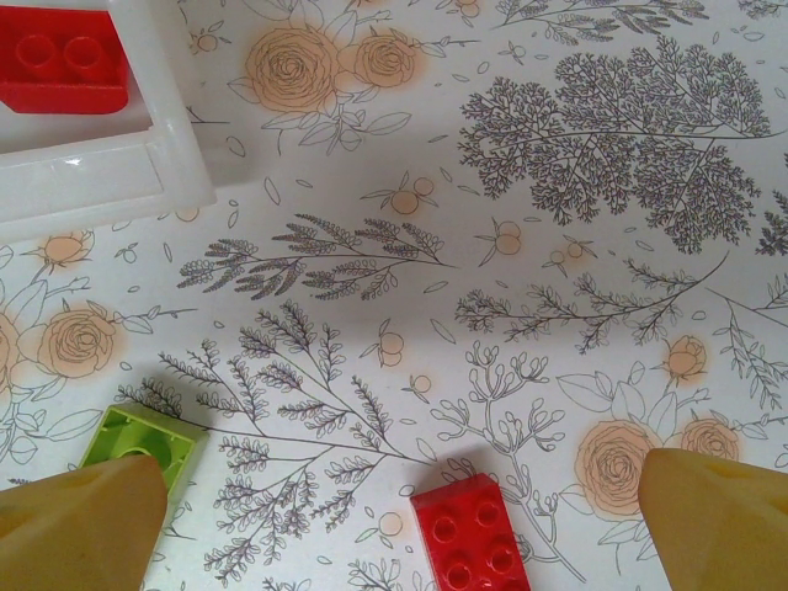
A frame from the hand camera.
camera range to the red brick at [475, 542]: 168 millimetres
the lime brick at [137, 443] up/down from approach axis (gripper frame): Down 49 millimetres
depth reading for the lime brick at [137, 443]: 170 millimetres
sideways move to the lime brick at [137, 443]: Left 94 millimetres
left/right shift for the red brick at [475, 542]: Right 27 millimetres
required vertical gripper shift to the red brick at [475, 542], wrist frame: Down 78 millimetres
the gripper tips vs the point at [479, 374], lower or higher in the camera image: Lower
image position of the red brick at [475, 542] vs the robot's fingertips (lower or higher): Lower
